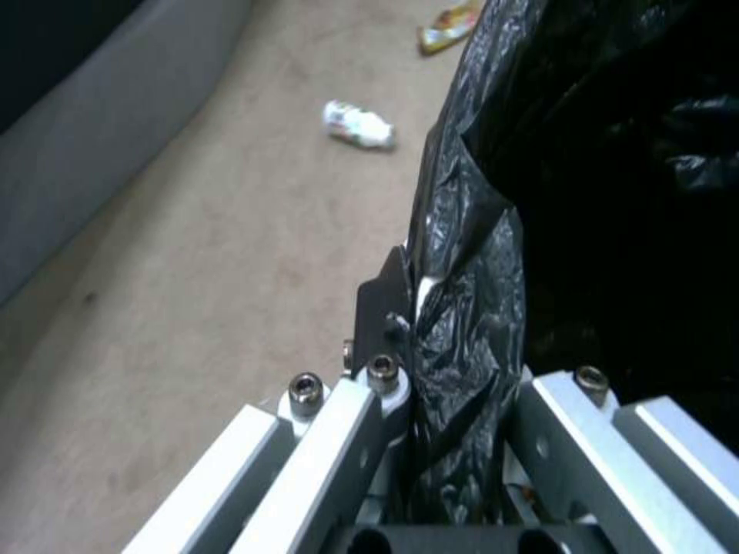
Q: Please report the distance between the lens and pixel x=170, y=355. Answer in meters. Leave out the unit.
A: 0.526
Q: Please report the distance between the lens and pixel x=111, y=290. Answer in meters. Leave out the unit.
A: 0.604
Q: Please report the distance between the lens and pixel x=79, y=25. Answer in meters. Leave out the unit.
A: 0.595
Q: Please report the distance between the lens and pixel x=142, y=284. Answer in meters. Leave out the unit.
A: 0.604
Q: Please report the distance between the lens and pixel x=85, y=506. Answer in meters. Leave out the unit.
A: 0.431
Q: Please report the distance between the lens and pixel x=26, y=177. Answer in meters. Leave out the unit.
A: 0.580
